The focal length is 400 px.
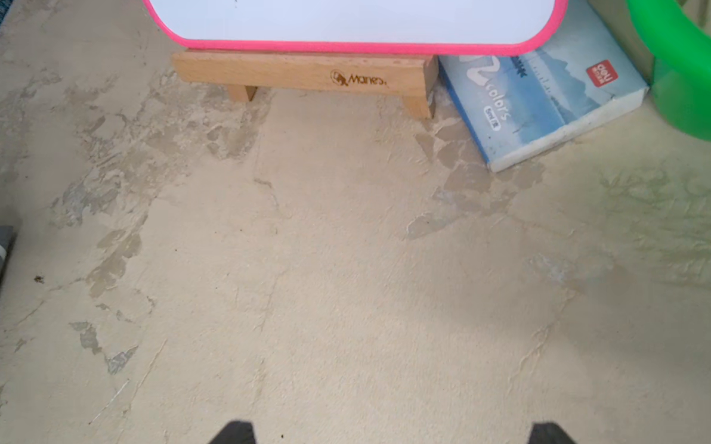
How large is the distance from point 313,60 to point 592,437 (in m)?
0.254

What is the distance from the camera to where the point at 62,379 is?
33.3 centimetres

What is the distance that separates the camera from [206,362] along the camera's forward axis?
291 mm

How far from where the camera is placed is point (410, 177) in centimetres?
27.7

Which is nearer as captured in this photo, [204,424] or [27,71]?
[204,424]

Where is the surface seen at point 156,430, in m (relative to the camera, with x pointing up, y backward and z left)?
(-0.133, -0.289, 0.134)

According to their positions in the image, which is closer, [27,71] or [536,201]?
[536,201]

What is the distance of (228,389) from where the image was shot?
0.912ft

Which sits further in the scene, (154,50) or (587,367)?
(154,50)

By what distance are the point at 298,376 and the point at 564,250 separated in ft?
0.590

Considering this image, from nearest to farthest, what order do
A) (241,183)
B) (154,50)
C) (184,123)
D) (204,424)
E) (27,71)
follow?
(204,424), (241,183), (184,123), (154,50), (27,71)

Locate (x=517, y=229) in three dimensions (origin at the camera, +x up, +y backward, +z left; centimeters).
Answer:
(-0.4, -24.0, -10.0)

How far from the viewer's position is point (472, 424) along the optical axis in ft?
0.713

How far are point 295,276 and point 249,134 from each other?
0.126 meters

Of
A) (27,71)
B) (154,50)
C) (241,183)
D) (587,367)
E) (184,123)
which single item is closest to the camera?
(587,367)

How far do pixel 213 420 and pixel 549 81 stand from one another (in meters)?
0.297

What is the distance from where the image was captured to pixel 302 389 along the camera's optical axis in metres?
0.259

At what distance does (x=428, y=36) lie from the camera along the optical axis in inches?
9.09

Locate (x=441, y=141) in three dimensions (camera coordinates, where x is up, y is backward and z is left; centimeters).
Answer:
(5.2, -27.7, -6.1)

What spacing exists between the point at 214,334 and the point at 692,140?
32.7 cm

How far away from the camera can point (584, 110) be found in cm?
22.8

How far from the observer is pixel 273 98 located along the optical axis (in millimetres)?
346

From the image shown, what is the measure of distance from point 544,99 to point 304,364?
0.217 metres
